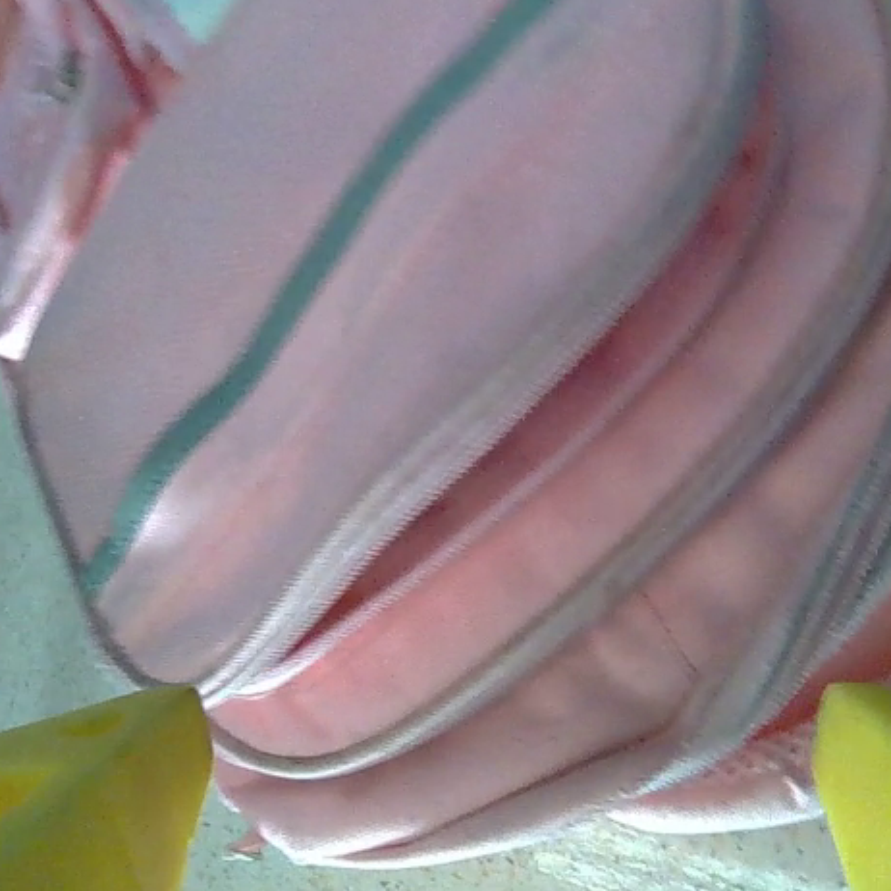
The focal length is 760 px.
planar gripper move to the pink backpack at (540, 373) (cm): right 0.6 / up 2.1
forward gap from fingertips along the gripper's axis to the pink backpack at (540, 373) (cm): 6.6
